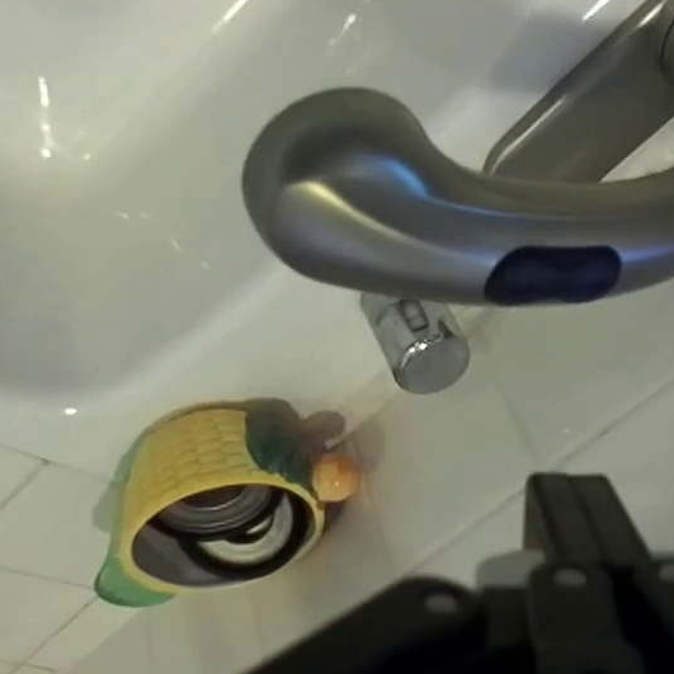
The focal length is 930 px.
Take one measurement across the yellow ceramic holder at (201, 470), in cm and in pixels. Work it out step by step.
Actual size ≈ 11.4 cm
Opposite edges: (194, 405), (239, 583)
Size in pixels = √((239 - 194)² + (583 - 405)²) = 184 px
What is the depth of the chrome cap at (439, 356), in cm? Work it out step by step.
Actual size ≈ 3.9 cm
Opposite edges: (406, 390), (460, 337)
Size in pixels = √((460 - 406)² + (390 - 337)²) = 76 px
Distance from the camera = focal length × actual size / size in pixels = 930 × 3.9 / 76 = 47.7 cm
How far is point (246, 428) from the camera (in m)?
0.52
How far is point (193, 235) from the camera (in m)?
0.54
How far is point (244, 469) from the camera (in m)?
0.50
